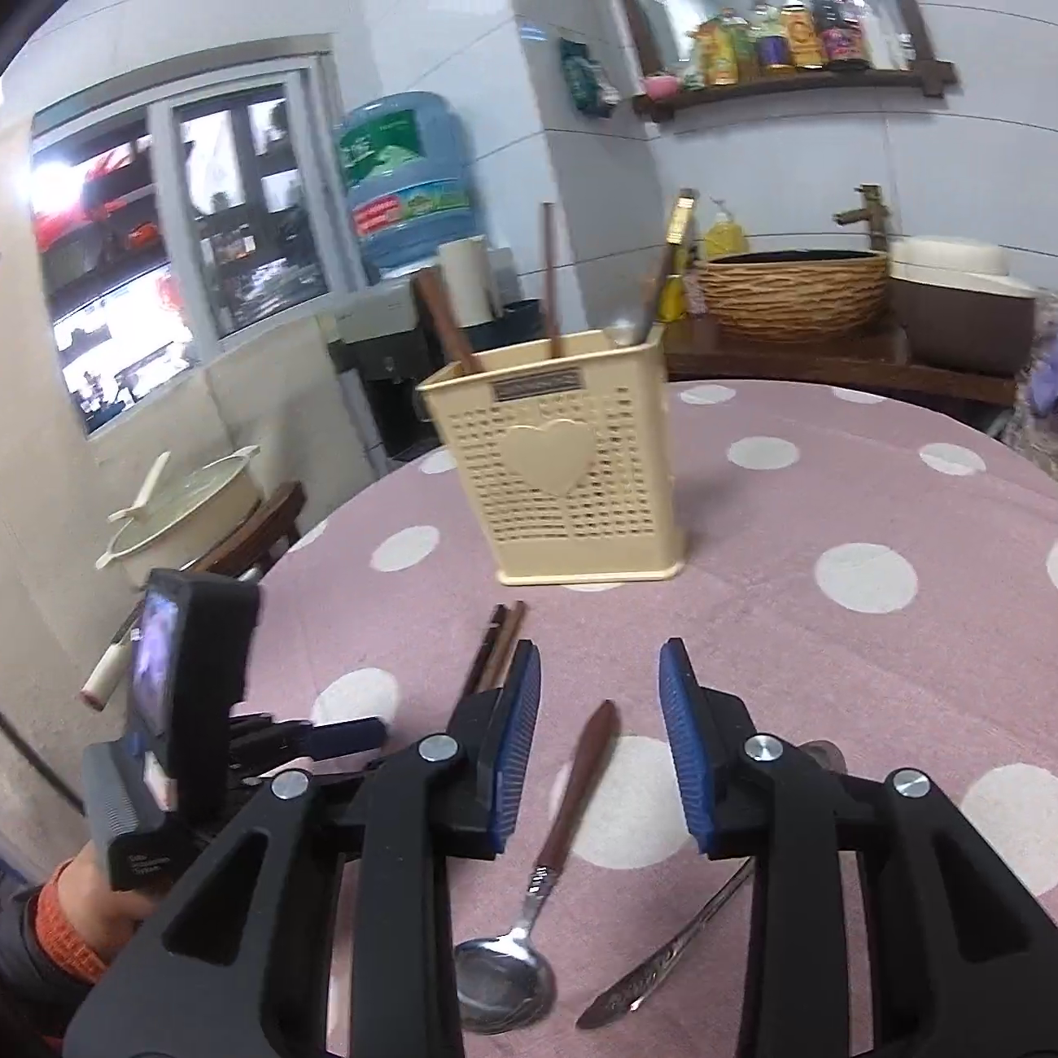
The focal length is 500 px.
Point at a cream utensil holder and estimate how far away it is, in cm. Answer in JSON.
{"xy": [557, 446], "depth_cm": 28.7}
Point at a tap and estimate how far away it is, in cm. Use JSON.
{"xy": [874, 211], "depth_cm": 75.2}
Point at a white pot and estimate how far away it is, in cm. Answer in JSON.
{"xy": [168, 531], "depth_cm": 47.8}
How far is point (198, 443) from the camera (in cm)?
78.5
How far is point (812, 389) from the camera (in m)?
0.572
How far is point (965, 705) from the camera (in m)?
0.190
